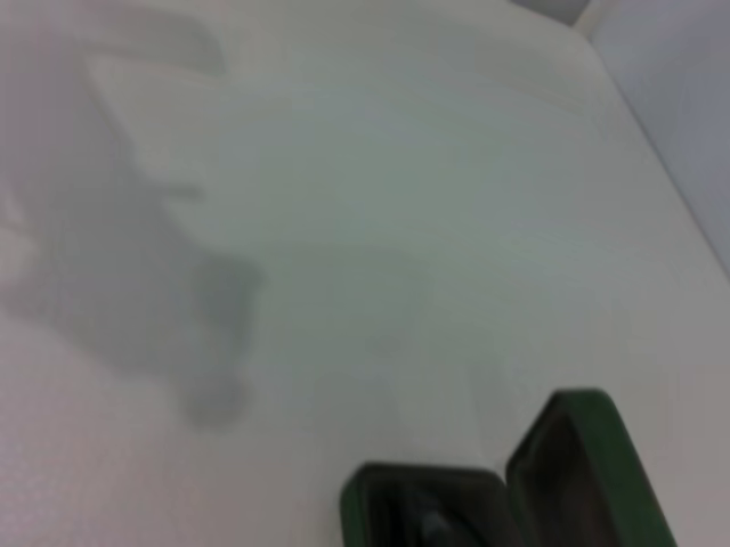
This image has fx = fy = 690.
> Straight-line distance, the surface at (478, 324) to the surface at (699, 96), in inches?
~12.7 inches
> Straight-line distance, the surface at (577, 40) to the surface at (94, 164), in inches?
~20.7 inches
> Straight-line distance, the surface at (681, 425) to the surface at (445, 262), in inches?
~6.3 inches
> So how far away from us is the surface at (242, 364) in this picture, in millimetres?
Around 270 millimetres.
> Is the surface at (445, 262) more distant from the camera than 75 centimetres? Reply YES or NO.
NO
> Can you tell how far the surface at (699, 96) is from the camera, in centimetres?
54.1 centimetres from the camera.
